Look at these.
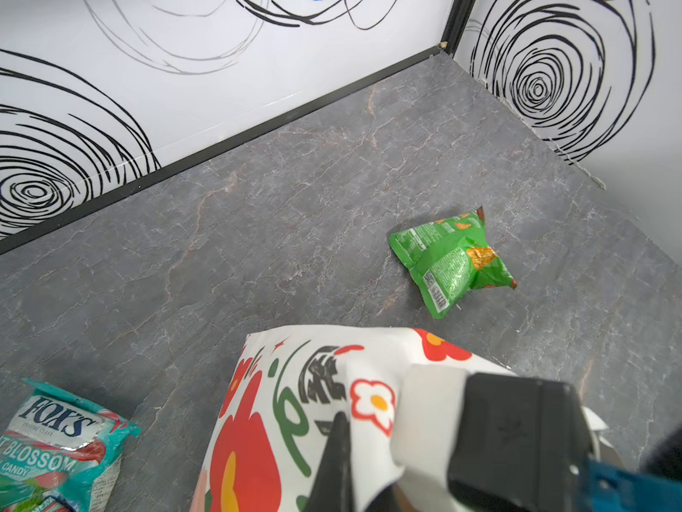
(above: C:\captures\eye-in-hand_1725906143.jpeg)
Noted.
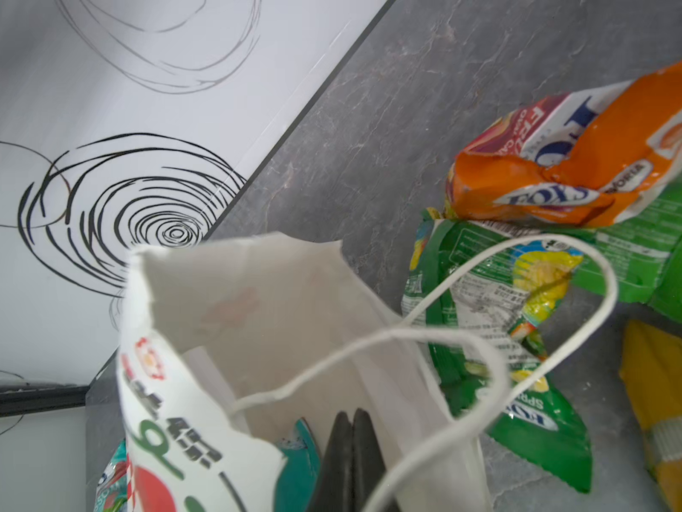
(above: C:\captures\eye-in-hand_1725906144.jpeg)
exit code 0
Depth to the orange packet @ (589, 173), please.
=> 12.9 cm
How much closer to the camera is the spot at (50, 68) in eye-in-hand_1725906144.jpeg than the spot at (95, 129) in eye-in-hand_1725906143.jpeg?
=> 7.4 cm
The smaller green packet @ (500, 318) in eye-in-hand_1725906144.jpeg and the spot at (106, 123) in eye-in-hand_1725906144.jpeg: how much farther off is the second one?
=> 19.6 cm
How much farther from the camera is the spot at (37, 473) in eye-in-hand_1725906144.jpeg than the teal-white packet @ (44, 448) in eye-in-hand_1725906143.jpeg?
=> 27.8 cm
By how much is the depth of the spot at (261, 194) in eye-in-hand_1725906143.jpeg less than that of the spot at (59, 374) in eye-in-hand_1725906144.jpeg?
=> 16.9 cm
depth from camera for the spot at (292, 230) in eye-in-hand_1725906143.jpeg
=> 40.9 cm
